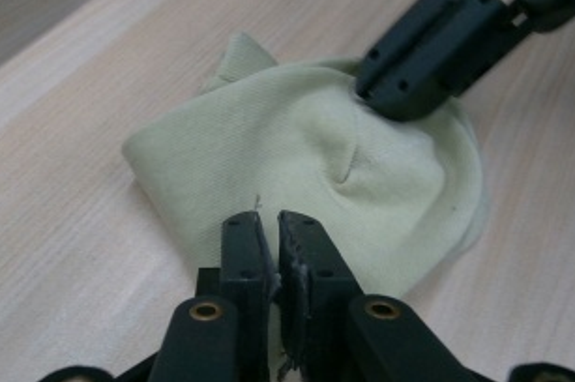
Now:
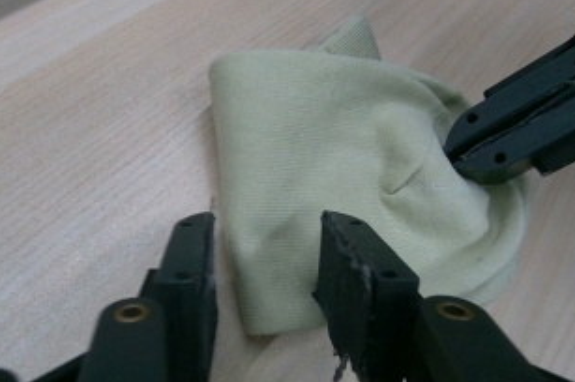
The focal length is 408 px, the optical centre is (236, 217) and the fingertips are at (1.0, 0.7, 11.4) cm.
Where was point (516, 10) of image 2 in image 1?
out of view
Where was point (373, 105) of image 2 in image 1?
[288, 109]
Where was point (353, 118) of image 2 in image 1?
[275, 132]
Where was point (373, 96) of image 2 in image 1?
[284, 101]
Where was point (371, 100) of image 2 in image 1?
[284, 105]
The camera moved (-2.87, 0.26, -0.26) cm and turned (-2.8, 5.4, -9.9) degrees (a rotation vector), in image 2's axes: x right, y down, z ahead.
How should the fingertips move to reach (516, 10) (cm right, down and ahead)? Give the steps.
Same point in image 1: out of view, so can't triangulate
Depth ≈ 19.5 cm
Right of the camera ≈ 13.5 cm
Down from the camera ≈ -10.0 cm
From the fingertips = (right, down, depth) − fingertips = (13.5, -10.0, 19.5) − (1.0, 0.7, 11.4) = (12.5, -10.7, 8.1) cm
If I closed now, would that point be between the fingertips? no
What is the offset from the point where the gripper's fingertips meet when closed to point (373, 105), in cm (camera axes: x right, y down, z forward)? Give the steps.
Same point in image 1: (288, 109)
Lens distortion: small
Without the rotation = (288, 109) rotated by (2.8, -5.4, 9.9) degrees = (269, 96)
Parallax in x = 269 − 373 = -104 px
Pixels from centre = 269 − 236 = 33 px
Depth = (focal length × move right − pixels from centre × move ahead) / parallax = (408 × (-2.87) − 33 × (-0.26)) / (-104) = (-1170.96 − (-8.58)) / (-104) = -1162.38 / (-104) = 11.2 cm
Right of the camera = (x − centre x) × depth / focal length = (373 − 236) × 11.2 / 408 = 3.8 cm
Down from the camera = (y − centre y) × depth / focal length = (105 − 217) × 11.2 / 408 = -3.1 cm
From the fingertips = (right, down, depth) − fingertips = (3.8, -3.1, 11.2) − (1.0, 0.7, 11.4) = (2.8, -3.8, -0.2) cm
If I closed now, would that point be between the fingertips? no
